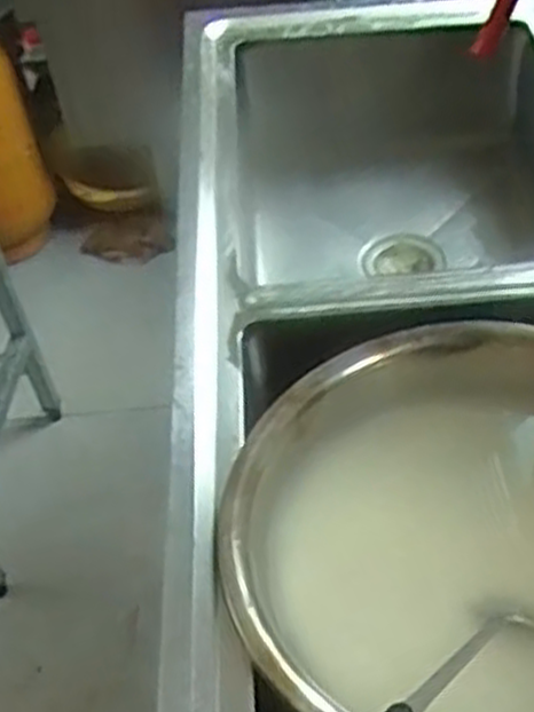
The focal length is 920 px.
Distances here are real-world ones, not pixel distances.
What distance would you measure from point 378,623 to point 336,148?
0.775 m

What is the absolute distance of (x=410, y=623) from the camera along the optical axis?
26.61 inches

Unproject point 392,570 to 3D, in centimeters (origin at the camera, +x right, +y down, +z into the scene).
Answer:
(9.9, 16.9, 70.9)

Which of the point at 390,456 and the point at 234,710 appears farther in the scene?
the point at 390,456

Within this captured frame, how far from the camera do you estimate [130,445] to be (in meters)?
1.601

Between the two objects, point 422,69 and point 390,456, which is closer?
point 390,456

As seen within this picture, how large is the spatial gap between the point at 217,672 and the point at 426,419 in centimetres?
29.5

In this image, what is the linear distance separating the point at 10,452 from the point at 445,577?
1.100m

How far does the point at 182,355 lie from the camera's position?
81.0 cm

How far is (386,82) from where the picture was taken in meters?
1.234

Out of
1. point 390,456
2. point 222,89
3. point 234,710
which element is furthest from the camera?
point 222,89

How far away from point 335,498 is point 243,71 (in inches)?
24.86

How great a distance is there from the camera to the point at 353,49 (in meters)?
1.194

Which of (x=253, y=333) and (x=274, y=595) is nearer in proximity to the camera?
(x=274, y=595)

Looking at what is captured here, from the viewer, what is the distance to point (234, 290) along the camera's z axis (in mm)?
869

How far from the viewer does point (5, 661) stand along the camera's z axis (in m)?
1.388

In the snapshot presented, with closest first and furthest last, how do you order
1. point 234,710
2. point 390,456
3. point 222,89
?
1. point 234,710
2. point 390,456
3. point 222,89

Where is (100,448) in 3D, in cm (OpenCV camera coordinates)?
(-28.7, 16.1, 161.5)

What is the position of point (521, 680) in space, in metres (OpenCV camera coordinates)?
(0.186, 0.237, 0.645)

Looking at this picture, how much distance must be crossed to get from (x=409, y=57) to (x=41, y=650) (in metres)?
0.997

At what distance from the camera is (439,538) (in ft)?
2.401

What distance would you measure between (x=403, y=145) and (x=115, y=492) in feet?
2.389

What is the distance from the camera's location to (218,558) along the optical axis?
682 millimetres
